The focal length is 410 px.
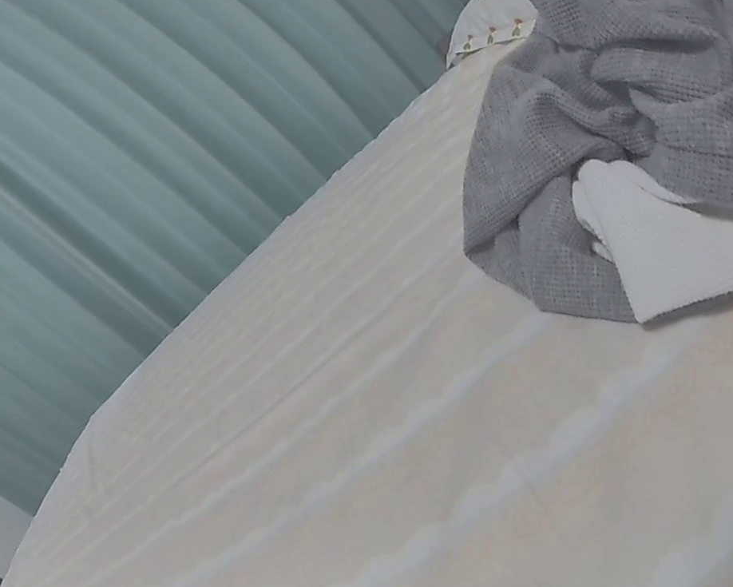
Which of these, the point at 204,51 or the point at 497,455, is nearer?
the point at 497,455

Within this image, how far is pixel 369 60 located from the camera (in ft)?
4.294

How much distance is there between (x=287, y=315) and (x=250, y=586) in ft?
1.209

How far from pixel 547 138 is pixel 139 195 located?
1333 mm

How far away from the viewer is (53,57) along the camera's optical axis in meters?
1.037

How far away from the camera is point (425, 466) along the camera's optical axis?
0.716 ft

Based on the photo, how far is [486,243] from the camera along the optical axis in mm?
306

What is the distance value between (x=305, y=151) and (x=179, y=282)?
61.6cm

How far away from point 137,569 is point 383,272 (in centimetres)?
39.4

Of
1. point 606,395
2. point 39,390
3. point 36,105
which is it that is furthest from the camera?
point 39,390

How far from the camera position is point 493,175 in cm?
28.3

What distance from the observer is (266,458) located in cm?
31.7

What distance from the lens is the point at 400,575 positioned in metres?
0.171

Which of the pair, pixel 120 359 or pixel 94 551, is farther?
pixel 120 359

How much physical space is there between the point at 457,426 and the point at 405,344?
10.1 cm

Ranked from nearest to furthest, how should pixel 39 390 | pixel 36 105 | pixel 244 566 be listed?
pixel 244 566
pixel 36 105
pixel 39 390

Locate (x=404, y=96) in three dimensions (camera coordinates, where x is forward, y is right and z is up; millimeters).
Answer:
(1371, 143, 631)

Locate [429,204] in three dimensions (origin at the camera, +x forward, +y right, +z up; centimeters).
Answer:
(50.0, 7.3, 10.2)

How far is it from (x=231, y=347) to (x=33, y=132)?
117.8 cm

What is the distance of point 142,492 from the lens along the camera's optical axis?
424 mm

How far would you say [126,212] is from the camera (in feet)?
4.155

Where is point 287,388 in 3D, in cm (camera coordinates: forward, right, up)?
(39.1, -7.5, -9.0)
